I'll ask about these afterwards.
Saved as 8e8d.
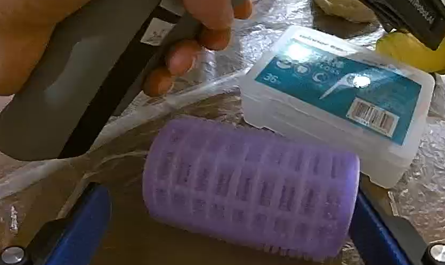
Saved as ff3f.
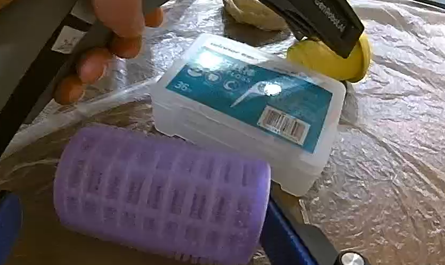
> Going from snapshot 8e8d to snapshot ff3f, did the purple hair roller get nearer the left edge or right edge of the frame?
left edge
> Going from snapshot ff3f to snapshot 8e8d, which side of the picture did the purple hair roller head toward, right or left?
right
